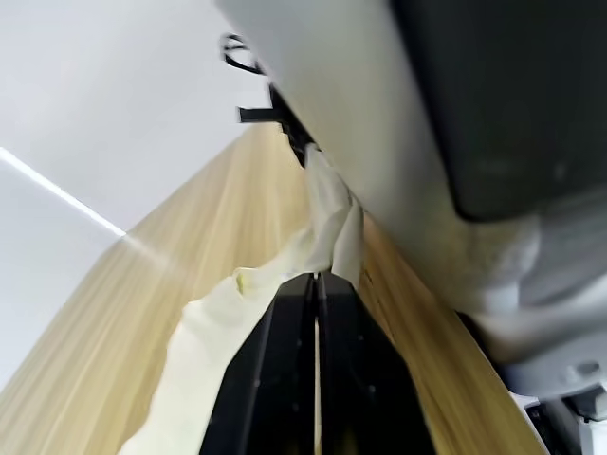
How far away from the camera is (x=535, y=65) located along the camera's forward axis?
0.229 feet

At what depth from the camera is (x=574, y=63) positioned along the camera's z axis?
0.223 feet

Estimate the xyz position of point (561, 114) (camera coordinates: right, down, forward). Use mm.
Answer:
(68, -35, 76)

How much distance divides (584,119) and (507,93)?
0.023 meters

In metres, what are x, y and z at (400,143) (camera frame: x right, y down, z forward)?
(0.032, -0.035, 0.100)

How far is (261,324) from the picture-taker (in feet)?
0.235

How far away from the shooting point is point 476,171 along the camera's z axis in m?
0.092

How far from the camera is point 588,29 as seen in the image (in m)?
0.063

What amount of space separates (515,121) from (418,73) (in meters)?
0.032

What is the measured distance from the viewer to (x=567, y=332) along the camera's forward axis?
0.145 metres

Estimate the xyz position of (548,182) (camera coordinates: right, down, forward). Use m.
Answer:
(0.076, -0.020, 0.090)

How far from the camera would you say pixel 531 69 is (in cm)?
6.9

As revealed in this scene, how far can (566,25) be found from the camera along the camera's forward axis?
0.207 feet

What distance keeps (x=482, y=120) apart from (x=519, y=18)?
2.4 centimetres

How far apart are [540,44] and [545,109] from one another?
0.056 ft

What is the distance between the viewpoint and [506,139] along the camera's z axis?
0.083 metres

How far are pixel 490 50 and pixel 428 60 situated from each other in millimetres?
10
